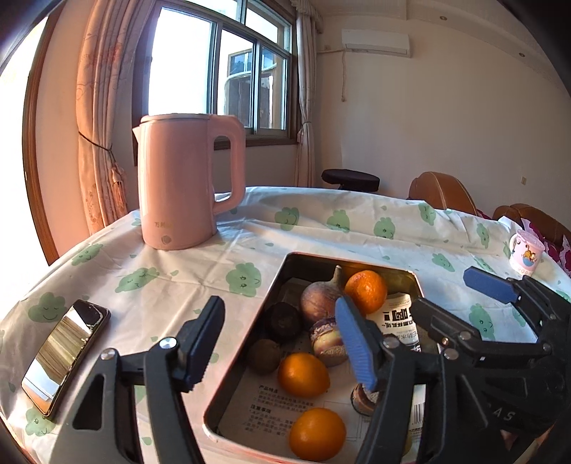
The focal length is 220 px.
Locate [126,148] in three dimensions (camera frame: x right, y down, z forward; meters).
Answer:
(-0.676, -0.425, 0.723)

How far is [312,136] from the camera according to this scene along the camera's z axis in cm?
214.3

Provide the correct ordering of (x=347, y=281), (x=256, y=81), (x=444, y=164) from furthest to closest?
(x=444, y=164) > (x=256, y=81) > (x=347, y=281)

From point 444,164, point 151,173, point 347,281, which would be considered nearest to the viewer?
point 347,281

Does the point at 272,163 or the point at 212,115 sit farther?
the point at 272,163

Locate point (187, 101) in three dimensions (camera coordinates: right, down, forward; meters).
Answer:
(-0.554, -0.866, 1.032)

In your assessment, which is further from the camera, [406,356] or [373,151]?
[373,151]

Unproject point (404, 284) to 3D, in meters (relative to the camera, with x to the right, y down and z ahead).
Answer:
(0.141, 0.045, 0.213)

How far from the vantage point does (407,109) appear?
68.22 inches

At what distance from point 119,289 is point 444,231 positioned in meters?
0.575

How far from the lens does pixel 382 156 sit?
2109 mm

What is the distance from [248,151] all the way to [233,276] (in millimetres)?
1482

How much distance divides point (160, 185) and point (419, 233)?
467mm

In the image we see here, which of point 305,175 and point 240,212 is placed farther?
point 305,175

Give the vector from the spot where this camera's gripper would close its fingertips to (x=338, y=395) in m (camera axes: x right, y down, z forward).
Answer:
(0.046, 0.082, 0.004)

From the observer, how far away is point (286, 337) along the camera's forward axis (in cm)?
17.3

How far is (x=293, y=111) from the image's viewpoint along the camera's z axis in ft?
6.577

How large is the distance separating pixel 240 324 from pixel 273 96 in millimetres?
2258

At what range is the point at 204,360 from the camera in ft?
0.259

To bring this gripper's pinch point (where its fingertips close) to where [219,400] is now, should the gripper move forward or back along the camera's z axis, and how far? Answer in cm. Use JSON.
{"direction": "back", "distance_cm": 2.8}

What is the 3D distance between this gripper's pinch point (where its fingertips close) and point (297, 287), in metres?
0.119

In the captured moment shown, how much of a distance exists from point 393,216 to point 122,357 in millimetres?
445

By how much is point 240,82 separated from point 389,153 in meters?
1.707

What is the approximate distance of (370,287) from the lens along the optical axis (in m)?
0.200

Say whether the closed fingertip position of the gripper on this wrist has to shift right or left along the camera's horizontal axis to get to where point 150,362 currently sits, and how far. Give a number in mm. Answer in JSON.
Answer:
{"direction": "left", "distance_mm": 46}

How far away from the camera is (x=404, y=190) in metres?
2.140

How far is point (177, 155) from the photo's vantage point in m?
0.271
